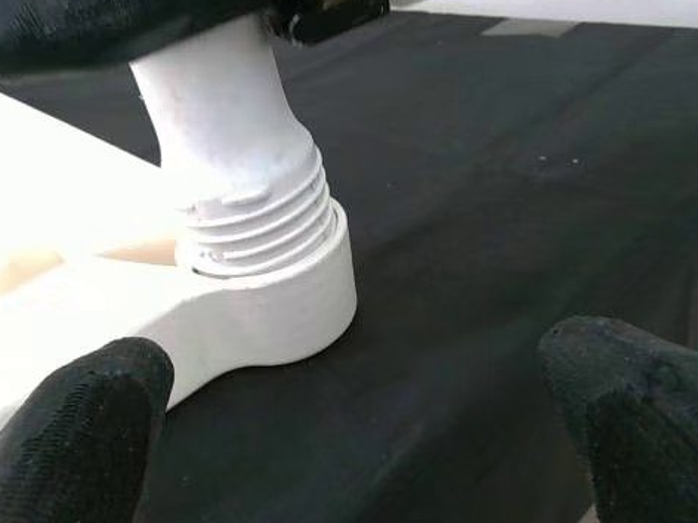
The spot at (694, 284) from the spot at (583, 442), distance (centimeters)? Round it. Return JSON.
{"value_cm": 26}
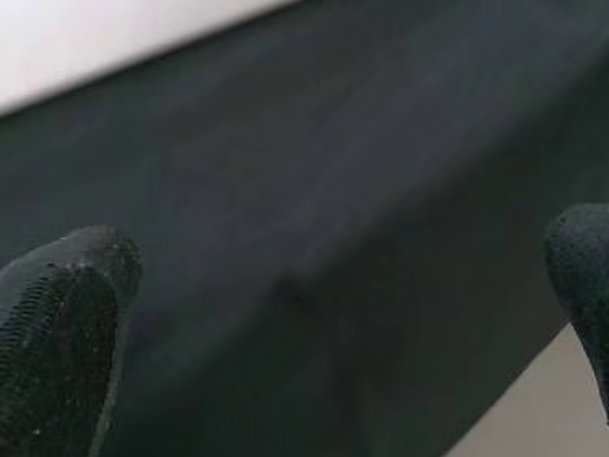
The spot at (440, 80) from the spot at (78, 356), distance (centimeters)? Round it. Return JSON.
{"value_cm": 15}
